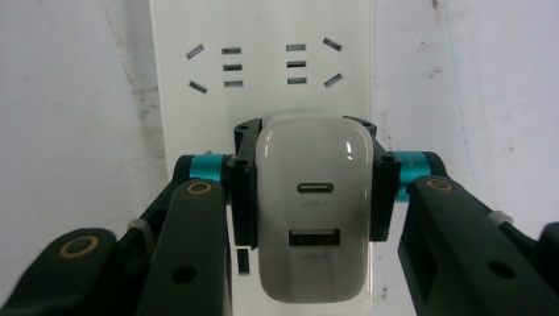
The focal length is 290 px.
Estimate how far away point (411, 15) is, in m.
0.136
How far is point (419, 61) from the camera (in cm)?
13.9
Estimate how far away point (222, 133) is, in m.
0.117
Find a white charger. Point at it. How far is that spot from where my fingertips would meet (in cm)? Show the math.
Where the fingertips would meet: at (301, 174), depth ≈ 11.2 cm
White charger: at (313, 149), depth ≈ 8.2 cm
Forward = object depth - fingertip depth = 8.2 - 11.2 = -3.0 cm
Right of the fingertips ≈ 0.1 cm
Down from the fingertips ≈ -0.9 cm
Distance = sqrt(forward^2 + right^2 + down^2) = sqrt((-3.0)^2 + 0.1^2 + (-0.9)^2) = 3.1 cm
